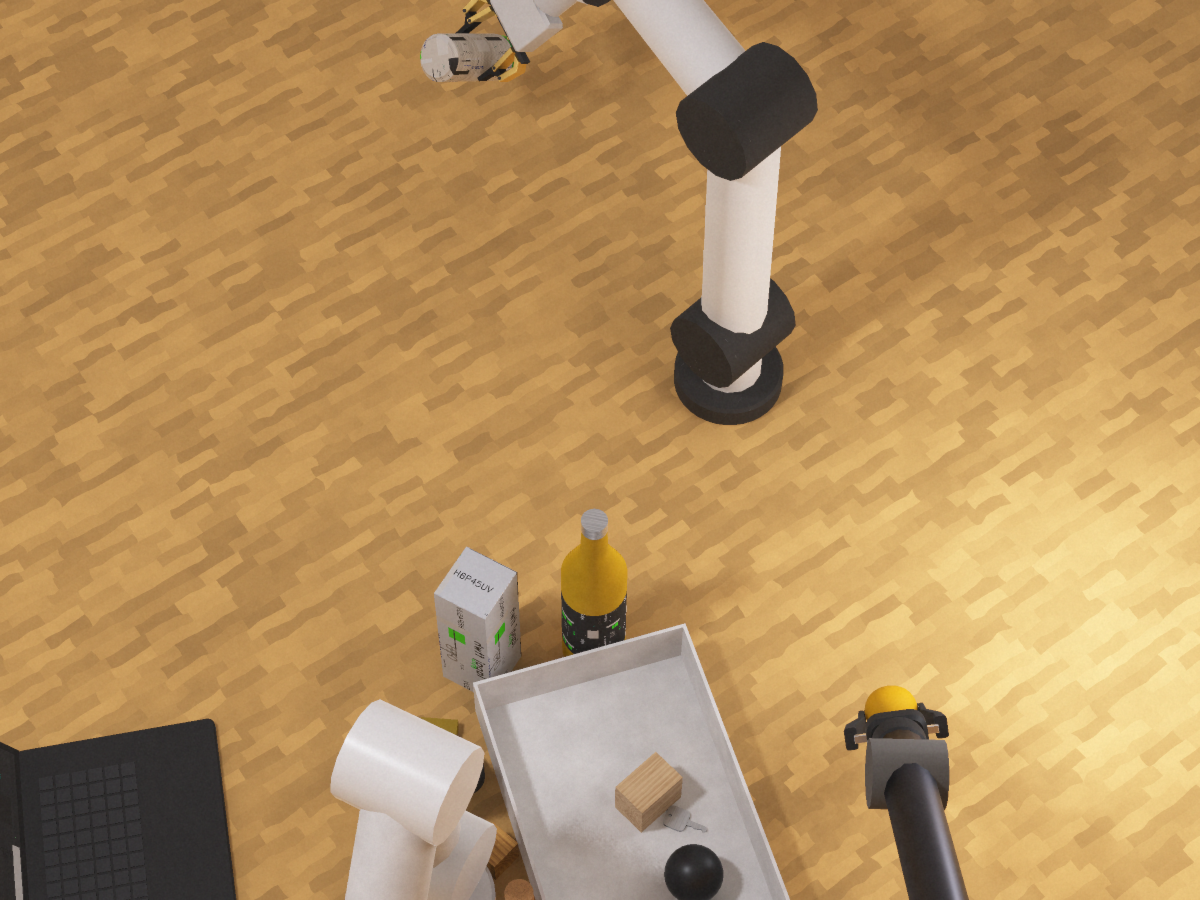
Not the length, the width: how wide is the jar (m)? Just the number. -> 0.06
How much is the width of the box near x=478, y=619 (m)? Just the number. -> 0.10
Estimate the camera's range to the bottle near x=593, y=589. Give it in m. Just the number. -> 2.62
